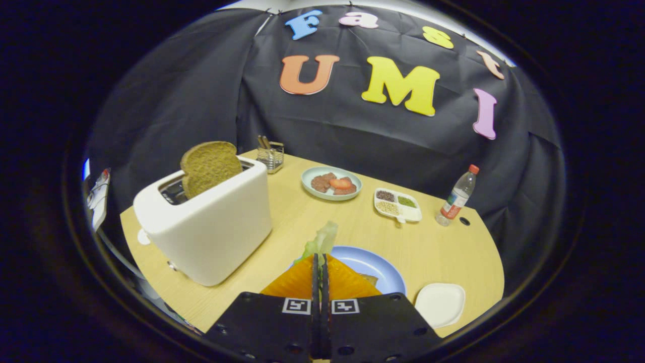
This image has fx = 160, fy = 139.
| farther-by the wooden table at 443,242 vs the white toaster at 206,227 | 8 inches |
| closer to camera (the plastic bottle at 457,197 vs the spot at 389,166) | the plastic bottle at 457,197 |
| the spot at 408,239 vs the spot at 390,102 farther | the spot at 390,102 |
